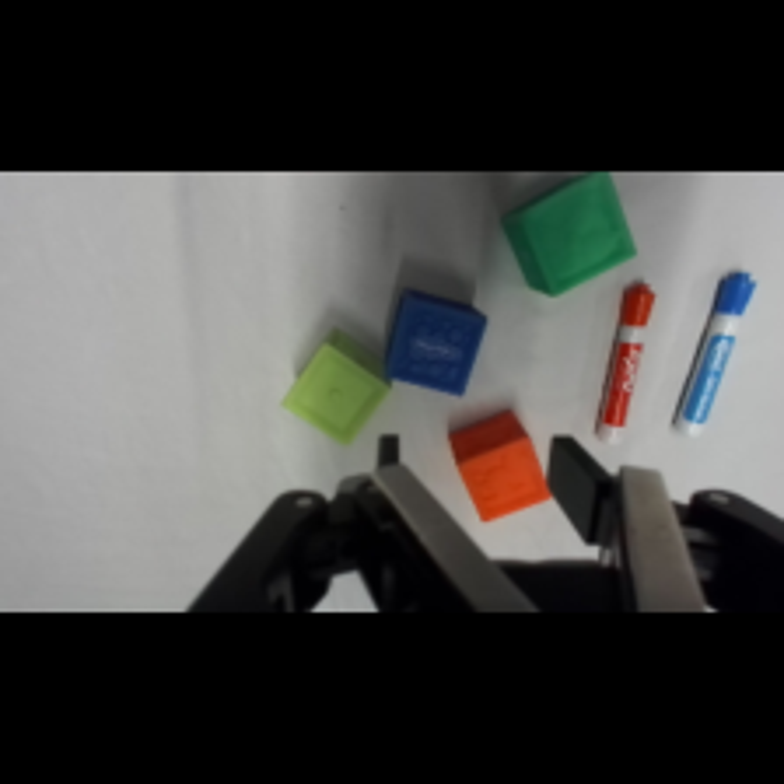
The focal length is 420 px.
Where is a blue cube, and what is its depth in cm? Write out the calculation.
Location: (435, 341)
Opposite edges: (421, 388), (445, 300)
Apparent size = √((445 − 421)² + (388 − 300)²) = 91 px
Real size ≈ 6.0 cm
Distance = focal length × real size ÷ apparent size = 420 × 6.0 ÷ 91 = 27.7 cm
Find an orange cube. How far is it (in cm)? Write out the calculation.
Location: (498, 463)
Opposite edges: (479, 417), (516, 508)
Apparent size = √((516 − 479)² + (508 − 417)²) = 98 px
Real size ≈ 7.6 cm
Distance = focal length × real size ÷ apparent size = 420 × 7.6 ÷ 98 = 32.6 cm
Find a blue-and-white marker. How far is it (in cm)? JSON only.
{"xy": [712, 348], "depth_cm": 32.3}
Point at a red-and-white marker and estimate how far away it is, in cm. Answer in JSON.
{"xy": [624, 358], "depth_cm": 32.4}
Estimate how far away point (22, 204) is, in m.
0.300
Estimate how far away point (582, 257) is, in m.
0.263
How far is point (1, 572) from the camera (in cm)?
40.4
